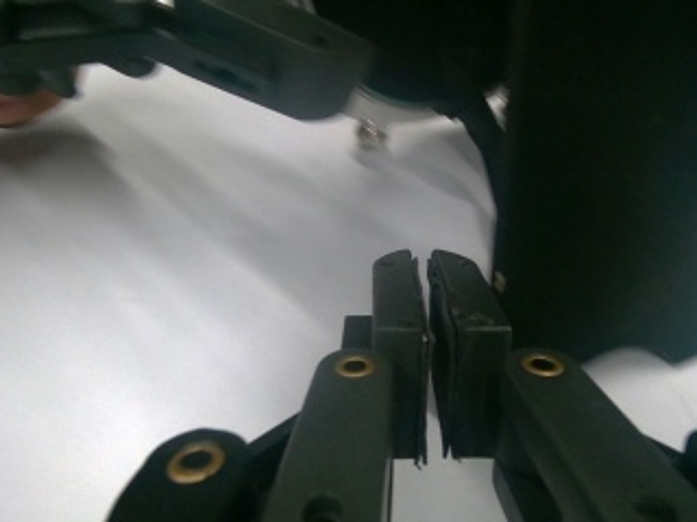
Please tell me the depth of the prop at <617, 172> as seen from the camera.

0.106 m

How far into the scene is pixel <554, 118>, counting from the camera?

0.101 m

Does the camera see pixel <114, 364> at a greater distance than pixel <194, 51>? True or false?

true

